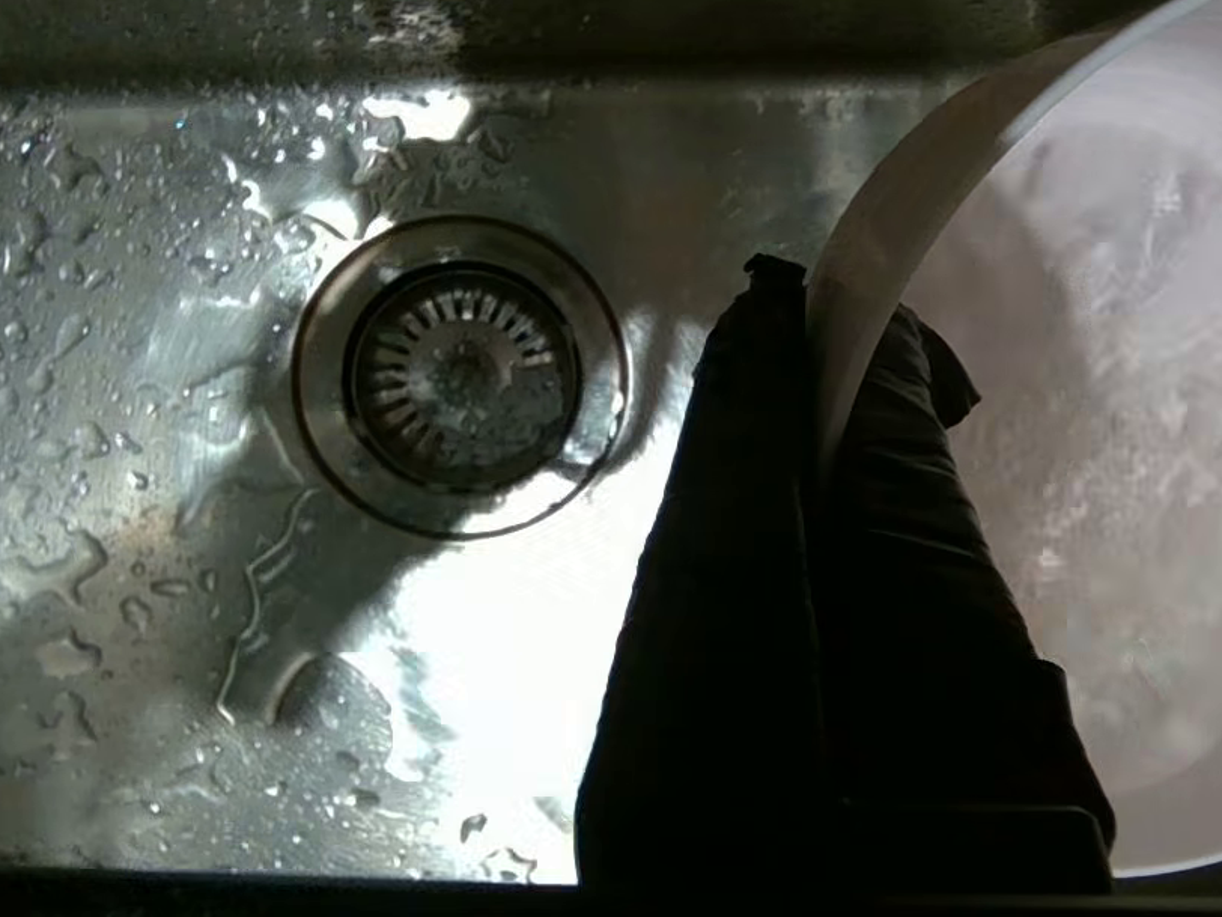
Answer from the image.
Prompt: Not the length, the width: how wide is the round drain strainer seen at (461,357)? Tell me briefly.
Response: That'd be about 11.2 centimetres.

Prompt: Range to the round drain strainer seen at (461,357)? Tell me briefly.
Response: Approximately 34.4 centimetres.

